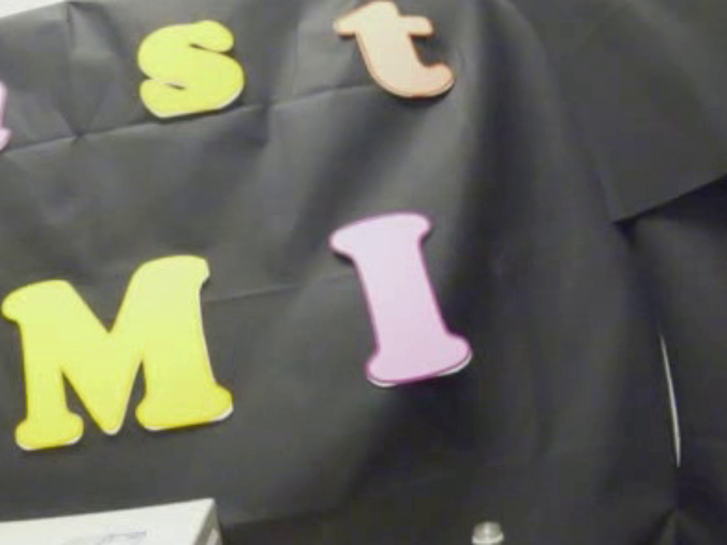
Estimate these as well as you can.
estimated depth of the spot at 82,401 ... 81 cm
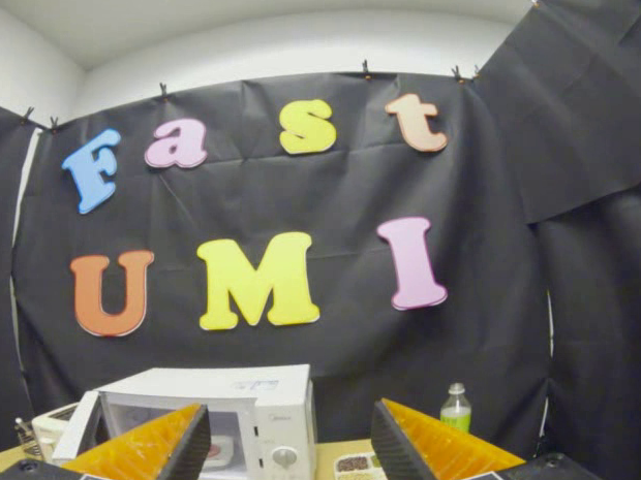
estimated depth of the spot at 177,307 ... 88 cm
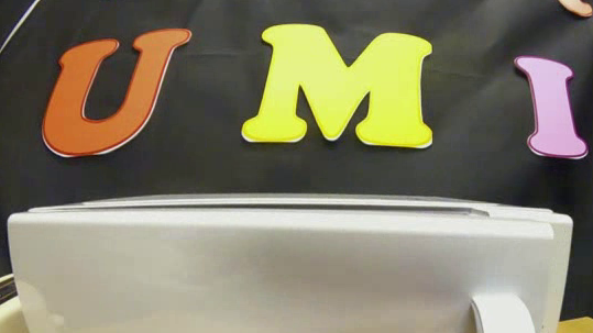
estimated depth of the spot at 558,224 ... 18 cm
